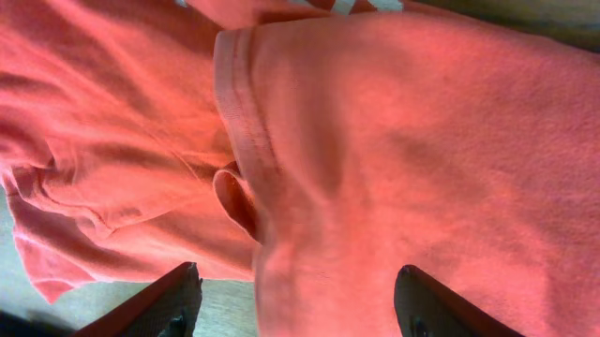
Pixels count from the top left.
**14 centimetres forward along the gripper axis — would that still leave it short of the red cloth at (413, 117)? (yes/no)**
No

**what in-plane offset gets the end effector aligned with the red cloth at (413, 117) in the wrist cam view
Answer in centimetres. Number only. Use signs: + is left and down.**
-5.0, -3.6

